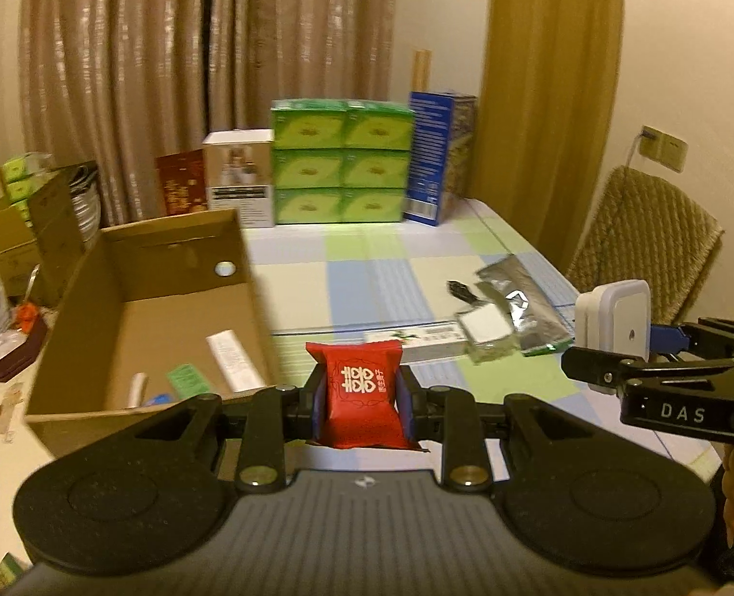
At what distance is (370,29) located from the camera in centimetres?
127.6

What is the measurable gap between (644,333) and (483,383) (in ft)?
0.796

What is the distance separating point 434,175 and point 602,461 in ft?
2.318

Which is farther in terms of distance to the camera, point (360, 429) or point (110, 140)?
point (110, 140)

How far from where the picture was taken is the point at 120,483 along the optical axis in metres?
0.049

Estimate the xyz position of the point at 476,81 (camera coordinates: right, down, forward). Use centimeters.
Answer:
(27.8, -54.4, 76.3)

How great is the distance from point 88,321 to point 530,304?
1.885 ft

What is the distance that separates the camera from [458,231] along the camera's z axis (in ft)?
2.451

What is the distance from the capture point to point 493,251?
0.685m

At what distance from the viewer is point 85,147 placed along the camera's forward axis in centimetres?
117.9

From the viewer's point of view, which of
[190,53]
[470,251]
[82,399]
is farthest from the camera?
[190,53]

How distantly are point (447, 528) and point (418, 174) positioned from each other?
2.386ft

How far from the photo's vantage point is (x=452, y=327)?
18.06 inches

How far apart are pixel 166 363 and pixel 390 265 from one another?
388mm

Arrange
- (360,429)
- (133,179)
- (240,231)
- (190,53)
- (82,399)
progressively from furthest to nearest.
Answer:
(133,179) → (190,53) → (240,231) → (82,399) → (360,429)

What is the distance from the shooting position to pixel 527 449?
70mm

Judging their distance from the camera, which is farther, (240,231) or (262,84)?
(262,84)

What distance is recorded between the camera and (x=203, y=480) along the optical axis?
0.184 ft

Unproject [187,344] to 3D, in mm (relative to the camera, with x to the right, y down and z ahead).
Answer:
(-233, 62, 425)

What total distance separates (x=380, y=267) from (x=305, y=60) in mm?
1212

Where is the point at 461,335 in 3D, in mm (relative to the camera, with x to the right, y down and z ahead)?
(120, 48, 445)

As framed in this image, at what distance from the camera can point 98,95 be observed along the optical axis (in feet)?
3.396

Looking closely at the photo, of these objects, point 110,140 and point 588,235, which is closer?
point 588,235
